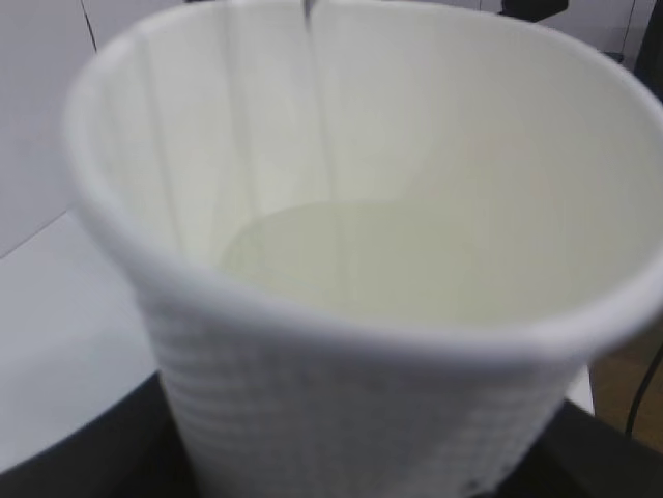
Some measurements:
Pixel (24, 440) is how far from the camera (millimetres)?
372 mm

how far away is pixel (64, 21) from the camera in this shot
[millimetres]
583 mm

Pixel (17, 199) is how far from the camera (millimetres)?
575 mm

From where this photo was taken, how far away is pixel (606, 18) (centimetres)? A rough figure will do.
135 cm

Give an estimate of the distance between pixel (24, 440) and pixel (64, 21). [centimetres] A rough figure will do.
45 cm

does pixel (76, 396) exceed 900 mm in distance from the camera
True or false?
false

